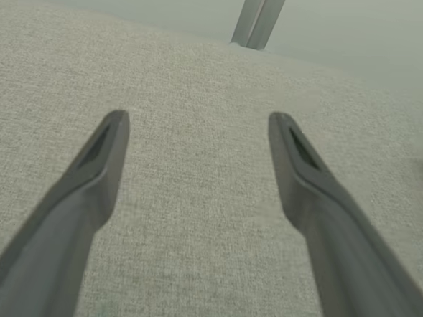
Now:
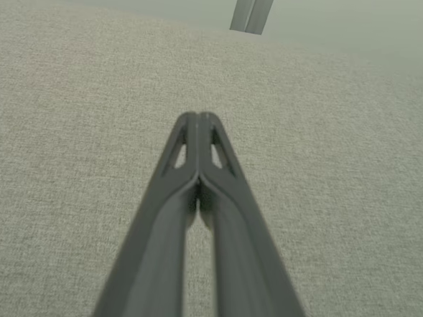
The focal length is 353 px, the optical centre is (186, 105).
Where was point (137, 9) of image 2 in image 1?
[134, 12]
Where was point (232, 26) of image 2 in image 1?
[234, 36]
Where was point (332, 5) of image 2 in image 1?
[342, 20]
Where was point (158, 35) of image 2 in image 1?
[154, 51]
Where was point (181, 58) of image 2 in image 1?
[178, 82]
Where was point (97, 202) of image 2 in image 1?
hidden
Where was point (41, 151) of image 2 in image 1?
out of view
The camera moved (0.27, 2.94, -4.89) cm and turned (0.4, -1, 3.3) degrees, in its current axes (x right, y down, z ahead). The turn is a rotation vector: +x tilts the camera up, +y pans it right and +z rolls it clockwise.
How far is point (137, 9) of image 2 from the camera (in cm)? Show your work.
Match in image 1: (134, 12)
Lens distortion: small
Corrected for the turn = (134, 12) rotated by (-0.4, 1, -3.3) degrees = (135, 18)
Parallax in y = 18 - 9 = 9 px, too small to triangulate
Depth ≈ 76.0 cm
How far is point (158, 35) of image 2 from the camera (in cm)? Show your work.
Match in image 1: (154, 51)
Lens distortion: small
Corrected for the turn = (154, 51) rotated by (-0.4, 1, -3.3) degrees = (157, 55)
Parallax in y = 55 - 35 = 20 px
Pixels from centre = 55 - 105 = -50 px
Depth = (focal length * move down - pixels from centre * move ahead) / parallax = (353 * 2.94 - (-50) * (-4.89)) / 20 = (1037.82 - 244.5) / 20 = 793.32 / 20 = 39.7 cm
